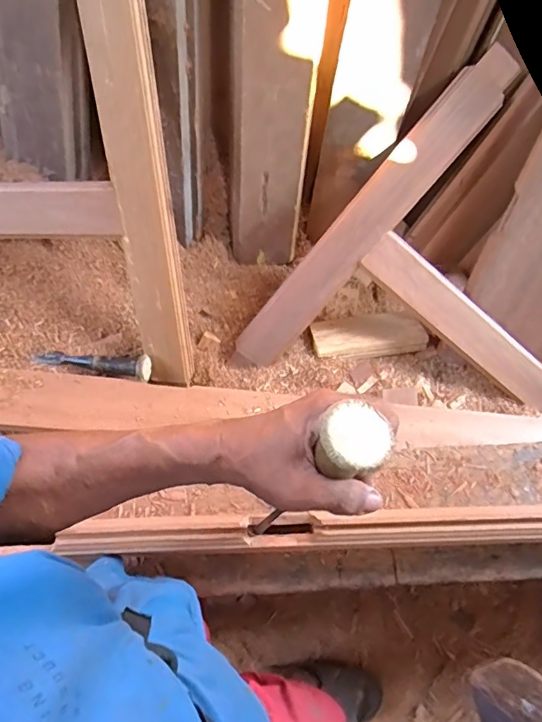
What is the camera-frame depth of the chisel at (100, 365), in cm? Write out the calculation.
Opposite edges: (35, 356), (151, 372)
Actual size across the line of sight: about 21.5 cm
Apparent size = sqrt((151 - 35)^2 + (372 - 356)^2) = 117 px
Focal length: about 500 px
Depth = focal length * actual size / apparent size = 500 * 21.5 / 117 = 91.9 cm
